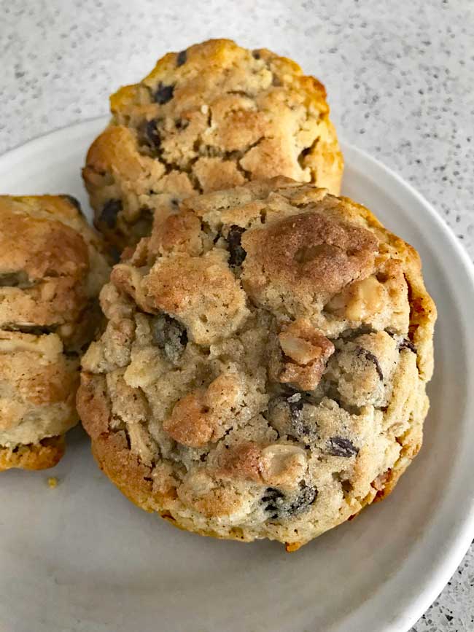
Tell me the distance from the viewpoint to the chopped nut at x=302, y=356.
roughly 0.214 m
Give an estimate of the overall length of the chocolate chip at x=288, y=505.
roughly 0.012 m
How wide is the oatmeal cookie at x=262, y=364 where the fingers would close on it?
roughly 0.083 m
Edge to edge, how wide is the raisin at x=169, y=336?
roughly 0.008 m
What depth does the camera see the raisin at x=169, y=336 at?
roughly 0.226 m
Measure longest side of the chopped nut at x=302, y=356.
roughly 0.014 m
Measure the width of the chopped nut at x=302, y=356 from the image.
roughly 0.010 m
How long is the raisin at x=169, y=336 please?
roughly 0.011 m
